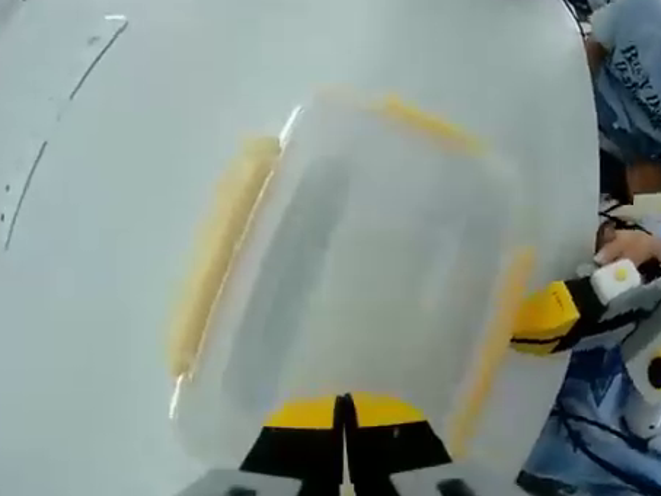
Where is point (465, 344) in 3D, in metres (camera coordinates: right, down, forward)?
(0.098, 0.070, 0.202)

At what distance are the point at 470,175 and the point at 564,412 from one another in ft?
0.933

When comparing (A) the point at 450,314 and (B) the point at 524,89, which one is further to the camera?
(B) the point at 524,89

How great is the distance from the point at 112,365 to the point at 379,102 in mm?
298

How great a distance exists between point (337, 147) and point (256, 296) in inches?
4.67

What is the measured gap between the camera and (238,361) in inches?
7.54

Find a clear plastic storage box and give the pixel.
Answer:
[353,266]

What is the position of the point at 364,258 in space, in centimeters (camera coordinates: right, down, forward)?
(2.3, 0.7, 20.6)

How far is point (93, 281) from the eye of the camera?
19.1cm

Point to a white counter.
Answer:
(56, 280)

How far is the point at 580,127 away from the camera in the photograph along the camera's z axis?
24.0 cm

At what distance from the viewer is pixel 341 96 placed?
0.727ft

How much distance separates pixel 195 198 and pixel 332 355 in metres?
0.146

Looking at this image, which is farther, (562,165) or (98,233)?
(562,165)

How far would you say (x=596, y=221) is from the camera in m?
0.225

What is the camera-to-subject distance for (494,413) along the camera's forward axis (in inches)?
7.70

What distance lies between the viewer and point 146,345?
188 millimetres

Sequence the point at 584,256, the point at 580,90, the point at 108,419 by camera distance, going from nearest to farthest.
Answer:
the point at 108,419
the point at 584,256
the point at 580,90

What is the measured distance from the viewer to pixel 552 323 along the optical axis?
0.435 ft
